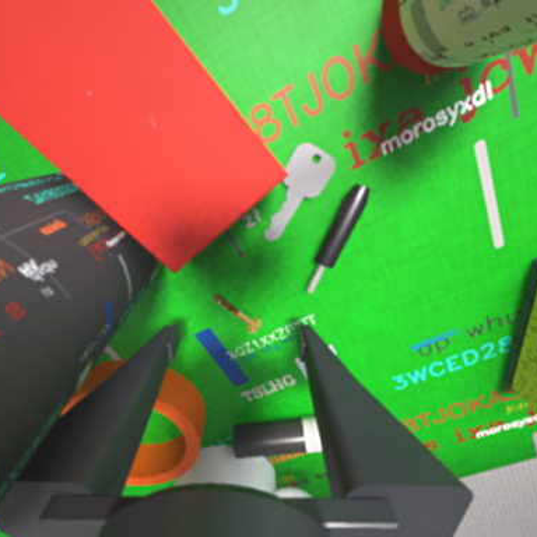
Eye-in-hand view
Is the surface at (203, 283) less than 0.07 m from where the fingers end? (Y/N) Y
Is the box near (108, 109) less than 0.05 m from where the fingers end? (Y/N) N
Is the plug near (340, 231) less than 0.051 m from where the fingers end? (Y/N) N
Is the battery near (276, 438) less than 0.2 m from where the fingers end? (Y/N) Y
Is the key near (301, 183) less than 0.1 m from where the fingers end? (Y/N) Y
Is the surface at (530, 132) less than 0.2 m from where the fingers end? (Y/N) Y
